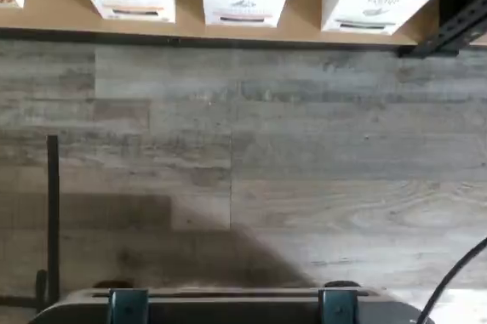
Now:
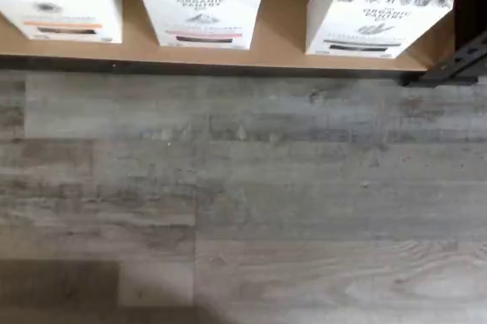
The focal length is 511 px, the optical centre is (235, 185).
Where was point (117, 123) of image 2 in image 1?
[169, 86]
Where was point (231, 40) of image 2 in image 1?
[263, 20]
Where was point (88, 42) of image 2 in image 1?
[150, 21]
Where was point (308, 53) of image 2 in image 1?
[323, 30]
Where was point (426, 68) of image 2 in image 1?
[416, 43]
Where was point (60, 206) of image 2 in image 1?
[124, 152]
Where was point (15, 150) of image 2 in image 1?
[88, 108]
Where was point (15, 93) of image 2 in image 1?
[87, 62]
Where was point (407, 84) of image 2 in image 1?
[401, 56]
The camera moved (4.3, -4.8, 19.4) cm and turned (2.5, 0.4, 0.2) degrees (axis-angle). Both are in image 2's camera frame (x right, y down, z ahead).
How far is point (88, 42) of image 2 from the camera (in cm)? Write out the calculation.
Match in image 1: (150, 21)
Lens distortion: small
Without the rotation = (150, 21) rotated by (-2.5, -0.4, -0.2) degrees = (147, 45)
Parallax in x = 147 - 88 = 59 px
Pixels from centre = 147 - 235 = -88 px
Depth = (focal length × move right - pixels from centre × move ahead) / parallax = (511 × 4.3 - (-88) × 19.4) / 59 = (2197.3 - (-1707.2)) / 59 = 3904.5 / 59 = 66.2 cm
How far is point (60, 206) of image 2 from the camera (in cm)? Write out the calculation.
Match in image 1: (124, 152)
Lens distortion: small
Without the rotation = (124, 152) rotated by (-2.5, -0.4, -0.2) degrees = (120, 175)
Parallax in x = 120 - 60 = 60 px
Pixels from centre = 120 - 235 = -115 px
Depth = (focal length × move right - pixels from centre × move ahead) / parallax = (511 × 4.3 - (-115) × 19.4) / 60 = (2197.3 - (-2231)) / 60 = 4428.3 / 60 = 73.8 cm
